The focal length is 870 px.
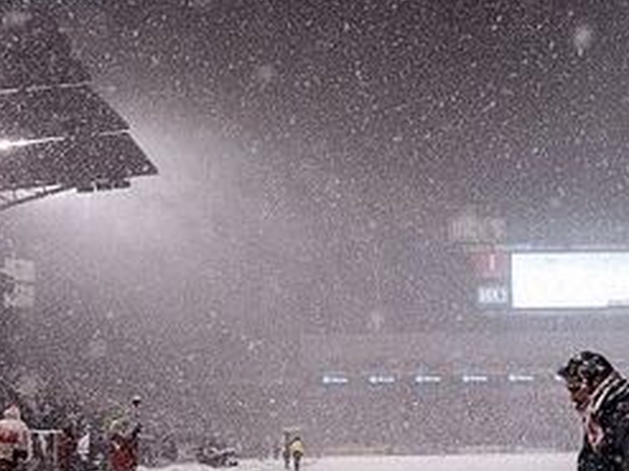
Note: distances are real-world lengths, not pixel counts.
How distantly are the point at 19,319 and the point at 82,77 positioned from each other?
2080cm

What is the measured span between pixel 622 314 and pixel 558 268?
5.33 meters

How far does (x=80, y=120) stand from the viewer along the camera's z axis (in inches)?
1028

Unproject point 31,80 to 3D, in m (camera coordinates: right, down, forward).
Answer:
(-7.32, -3.95, 23.96)

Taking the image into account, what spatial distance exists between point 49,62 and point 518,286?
4203 cm

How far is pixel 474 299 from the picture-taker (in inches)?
2335

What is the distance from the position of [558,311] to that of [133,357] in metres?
28.7

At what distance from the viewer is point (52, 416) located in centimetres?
2660

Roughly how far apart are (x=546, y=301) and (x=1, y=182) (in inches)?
1522

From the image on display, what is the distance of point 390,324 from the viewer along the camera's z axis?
6702 centimetres

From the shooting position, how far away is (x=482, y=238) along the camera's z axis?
61826 millimetres

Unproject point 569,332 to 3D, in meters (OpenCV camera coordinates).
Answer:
(18.13, 6.89, 60.34)

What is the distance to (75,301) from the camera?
56.1 metres

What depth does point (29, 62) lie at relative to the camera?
23.1 meters

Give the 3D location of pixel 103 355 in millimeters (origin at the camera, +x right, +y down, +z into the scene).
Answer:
(-13267, 7683, 55509)

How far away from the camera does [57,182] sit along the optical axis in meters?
30.8

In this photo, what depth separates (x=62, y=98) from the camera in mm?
24829
